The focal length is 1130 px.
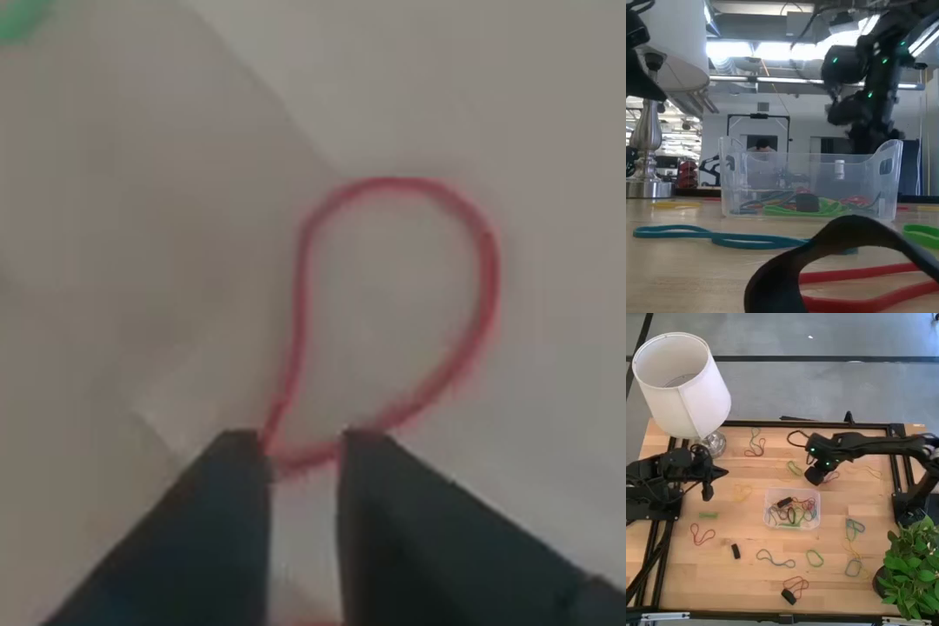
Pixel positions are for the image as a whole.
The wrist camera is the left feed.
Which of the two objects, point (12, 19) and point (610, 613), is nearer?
point (610, 613)

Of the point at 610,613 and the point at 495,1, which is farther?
the point at 495,1

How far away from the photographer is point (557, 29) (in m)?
0.166

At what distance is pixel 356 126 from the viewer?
16.6 centimetres

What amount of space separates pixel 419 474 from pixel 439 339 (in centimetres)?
8.0

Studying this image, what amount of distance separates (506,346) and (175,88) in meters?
0.061

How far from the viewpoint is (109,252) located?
6.48 inches

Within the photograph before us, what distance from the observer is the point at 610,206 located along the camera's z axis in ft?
0.557

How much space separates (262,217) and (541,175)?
0.133 ft

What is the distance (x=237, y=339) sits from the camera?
0.550ft

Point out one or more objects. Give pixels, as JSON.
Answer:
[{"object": "red rubber band", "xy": [391, 321]}]

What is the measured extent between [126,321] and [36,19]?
46 mm

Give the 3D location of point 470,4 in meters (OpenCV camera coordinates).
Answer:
(0.022, -0.044, 0.165)

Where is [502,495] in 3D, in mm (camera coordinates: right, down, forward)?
(28, 27, 173)

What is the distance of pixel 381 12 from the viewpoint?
164 millimetres

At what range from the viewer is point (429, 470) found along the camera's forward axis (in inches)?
3.65

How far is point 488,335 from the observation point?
0.560ft
